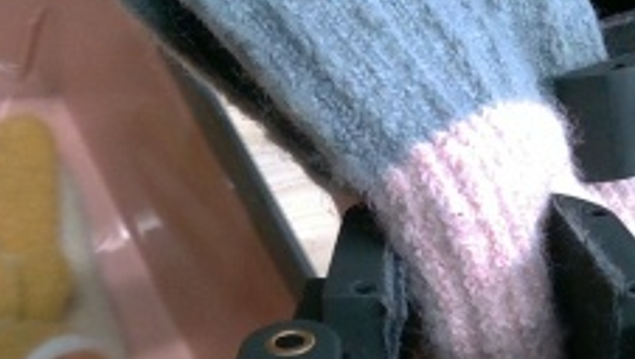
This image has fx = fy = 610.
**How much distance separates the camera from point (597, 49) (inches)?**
Estimated at 5.0 in.

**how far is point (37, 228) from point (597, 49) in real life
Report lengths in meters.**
Estimated: 0.190 m.

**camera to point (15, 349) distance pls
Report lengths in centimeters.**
Point (15, 349) sits about 18.1 cm away.

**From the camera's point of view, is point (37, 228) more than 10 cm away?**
yes

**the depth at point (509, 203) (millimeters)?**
Roughly 87 mm from the viewpoint.

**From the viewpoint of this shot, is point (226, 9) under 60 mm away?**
no

